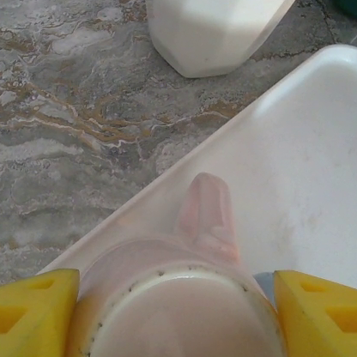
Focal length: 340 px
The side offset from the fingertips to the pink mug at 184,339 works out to 0.2cm to the right.
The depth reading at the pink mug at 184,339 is 8.1cm.
